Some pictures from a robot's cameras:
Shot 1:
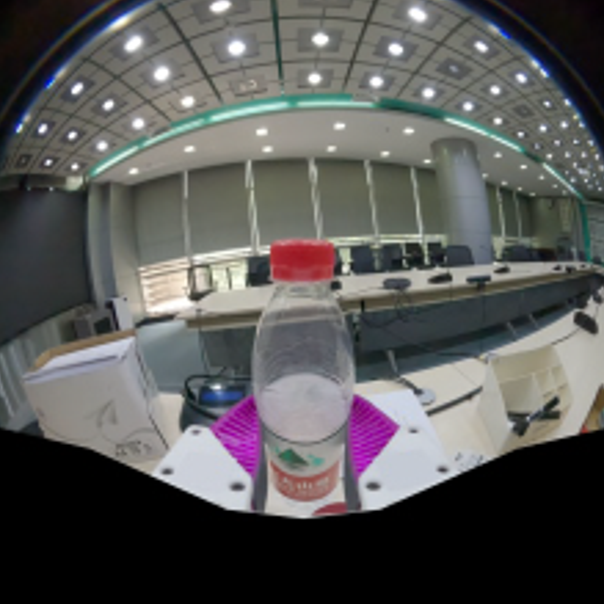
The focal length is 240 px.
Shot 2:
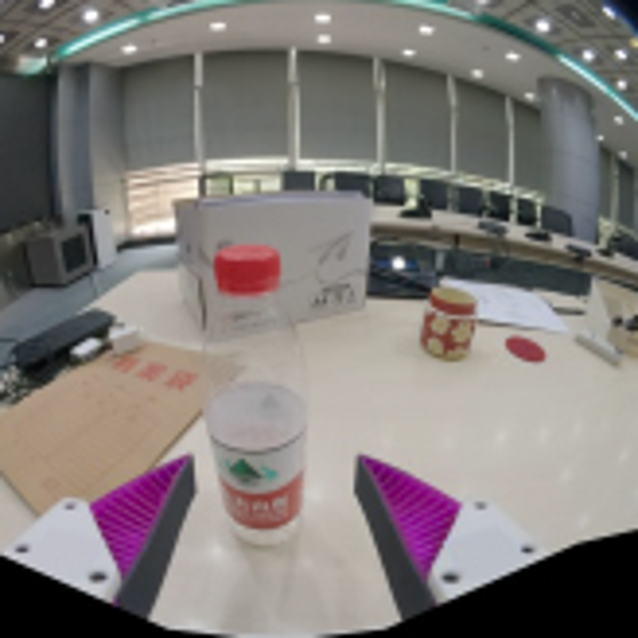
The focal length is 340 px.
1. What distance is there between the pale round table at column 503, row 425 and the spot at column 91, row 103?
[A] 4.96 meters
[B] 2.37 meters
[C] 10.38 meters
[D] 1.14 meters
A
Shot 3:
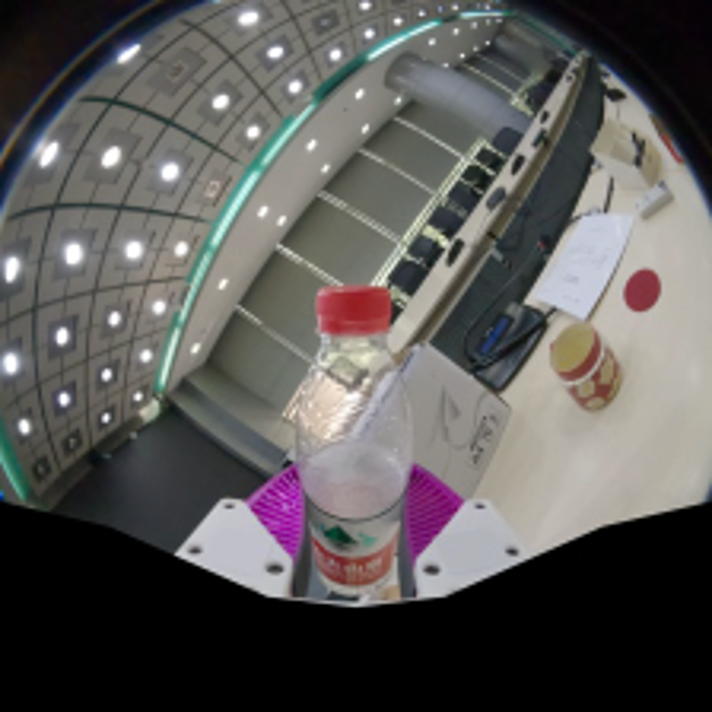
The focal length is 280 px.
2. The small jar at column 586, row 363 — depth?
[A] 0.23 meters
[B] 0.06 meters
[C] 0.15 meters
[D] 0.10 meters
A
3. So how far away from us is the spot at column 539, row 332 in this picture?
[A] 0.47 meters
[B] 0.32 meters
A
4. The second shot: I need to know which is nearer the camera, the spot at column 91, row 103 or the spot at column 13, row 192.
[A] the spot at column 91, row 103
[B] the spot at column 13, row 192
B
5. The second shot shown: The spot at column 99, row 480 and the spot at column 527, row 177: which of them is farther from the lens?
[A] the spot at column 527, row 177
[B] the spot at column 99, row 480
A
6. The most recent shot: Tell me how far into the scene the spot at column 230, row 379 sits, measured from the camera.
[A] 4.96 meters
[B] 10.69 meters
A
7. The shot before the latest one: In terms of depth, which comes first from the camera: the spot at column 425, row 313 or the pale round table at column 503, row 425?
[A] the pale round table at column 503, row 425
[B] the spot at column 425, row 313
A
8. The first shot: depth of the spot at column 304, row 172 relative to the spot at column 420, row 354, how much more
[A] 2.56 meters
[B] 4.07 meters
A
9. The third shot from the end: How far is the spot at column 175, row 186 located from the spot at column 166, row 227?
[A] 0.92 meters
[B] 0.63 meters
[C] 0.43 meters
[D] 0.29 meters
A
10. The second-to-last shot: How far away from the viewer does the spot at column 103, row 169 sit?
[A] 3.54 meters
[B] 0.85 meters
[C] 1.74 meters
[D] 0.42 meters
A
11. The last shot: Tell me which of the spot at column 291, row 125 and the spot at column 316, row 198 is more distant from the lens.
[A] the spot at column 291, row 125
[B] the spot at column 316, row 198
B
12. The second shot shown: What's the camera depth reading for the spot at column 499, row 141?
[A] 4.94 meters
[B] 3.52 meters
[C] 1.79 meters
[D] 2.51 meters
A
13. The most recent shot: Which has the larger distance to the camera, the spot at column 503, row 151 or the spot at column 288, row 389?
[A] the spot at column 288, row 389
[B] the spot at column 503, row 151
A
